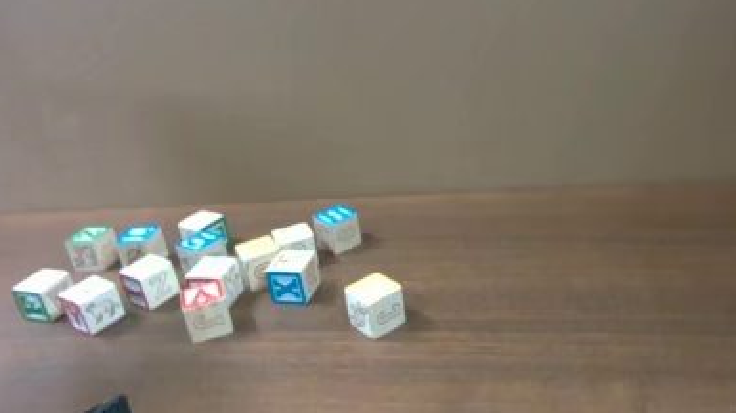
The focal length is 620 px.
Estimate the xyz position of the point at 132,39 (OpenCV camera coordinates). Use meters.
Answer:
(-0.225, -0.162, 0.626)

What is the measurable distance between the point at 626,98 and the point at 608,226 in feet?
0.42

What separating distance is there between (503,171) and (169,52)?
347mm

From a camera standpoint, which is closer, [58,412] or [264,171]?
[58,412]

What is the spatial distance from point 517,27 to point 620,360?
31.5 cm

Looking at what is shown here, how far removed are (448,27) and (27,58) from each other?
1.390 feet

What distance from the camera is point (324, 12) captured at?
576 mm

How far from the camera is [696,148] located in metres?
0.56

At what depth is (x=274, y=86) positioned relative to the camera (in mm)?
620

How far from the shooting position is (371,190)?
2.138 feet

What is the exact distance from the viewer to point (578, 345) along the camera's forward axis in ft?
1.26

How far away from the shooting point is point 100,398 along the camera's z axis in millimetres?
409

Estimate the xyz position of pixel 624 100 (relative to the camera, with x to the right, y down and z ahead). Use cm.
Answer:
(23.9, -9.9, 55.7)

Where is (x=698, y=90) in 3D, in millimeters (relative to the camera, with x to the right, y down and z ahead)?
(304, -107, 540)

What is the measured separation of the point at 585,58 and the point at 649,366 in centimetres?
30.2

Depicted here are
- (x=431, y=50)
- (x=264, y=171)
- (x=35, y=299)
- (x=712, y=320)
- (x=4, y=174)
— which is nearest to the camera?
(x=712, y=320)

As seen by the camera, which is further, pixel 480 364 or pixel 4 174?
pixel 4 174

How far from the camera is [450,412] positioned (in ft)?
1.14

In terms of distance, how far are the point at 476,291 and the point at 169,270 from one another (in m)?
0.24

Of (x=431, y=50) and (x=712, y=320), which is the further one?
(x=431, y=50)

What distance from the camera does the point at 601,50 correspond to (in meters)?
0.54

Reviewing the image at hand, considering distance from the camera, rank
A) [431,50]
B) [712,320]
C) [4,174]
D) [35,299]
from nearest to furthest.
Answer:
1. [712,320]
2. [35,299]
3. [431,50]
4. [4,174]

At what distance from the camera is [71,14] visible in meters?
0.63
